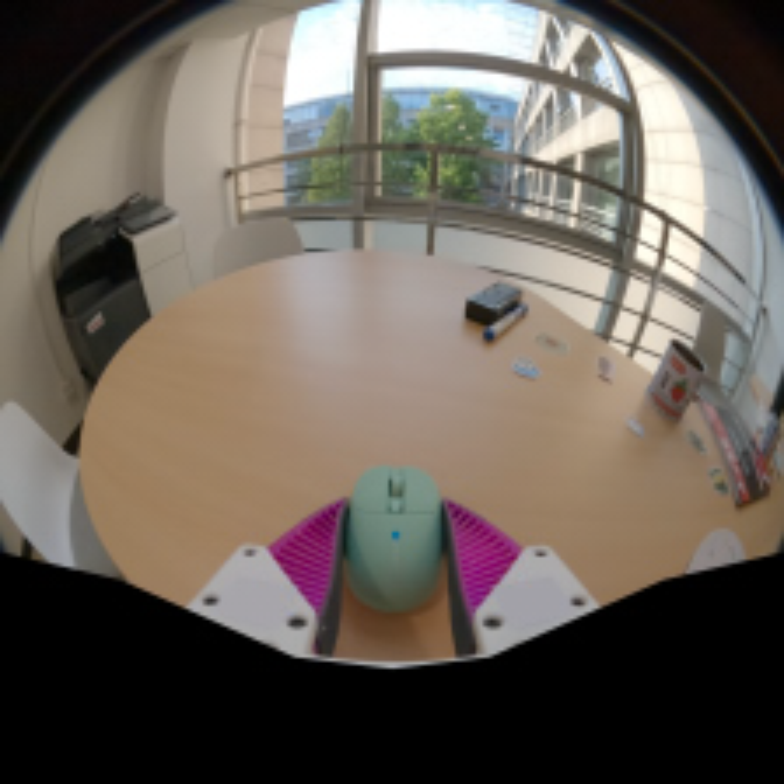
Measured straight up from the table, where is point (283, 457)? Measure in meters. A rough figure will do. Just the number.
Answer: 0.00
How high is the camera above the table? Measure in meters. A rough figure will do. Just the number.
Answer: 0.19
